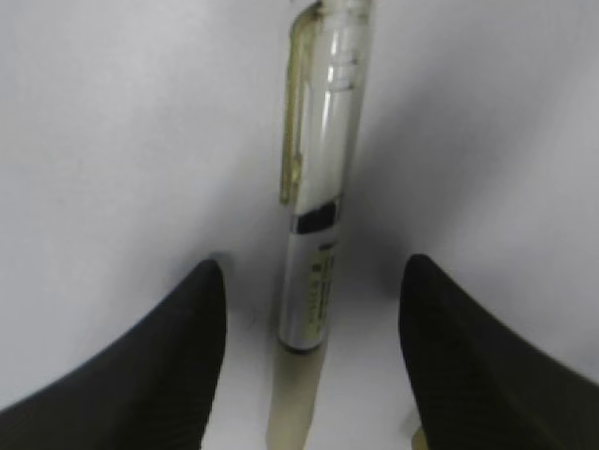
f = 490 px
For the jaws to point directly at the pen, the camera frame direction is up.
